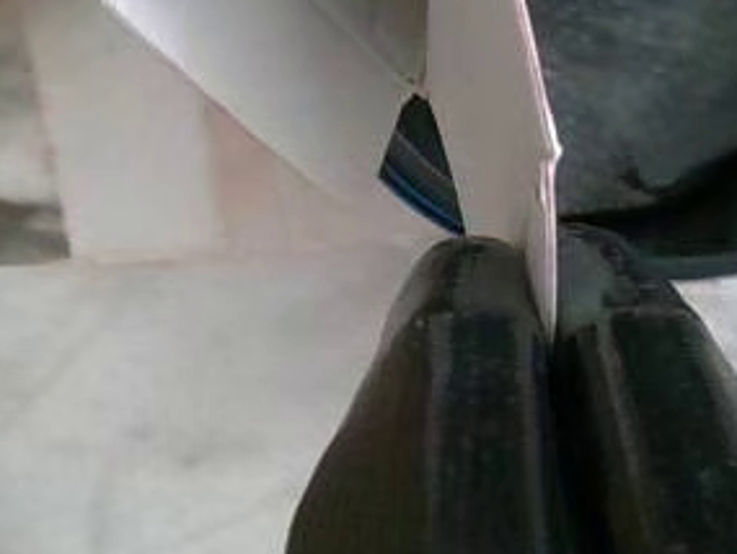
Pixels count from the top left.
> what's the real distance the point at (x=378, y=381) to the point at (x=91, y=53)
About 692mm apart.
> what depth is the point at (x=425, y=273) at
It's about 82mm away.
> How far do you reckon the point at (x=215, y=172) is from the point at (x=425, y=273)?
That's roughly 640mm.
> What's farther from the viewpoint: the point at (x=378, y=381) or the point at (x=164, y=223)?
The point at (x=164, y=223).
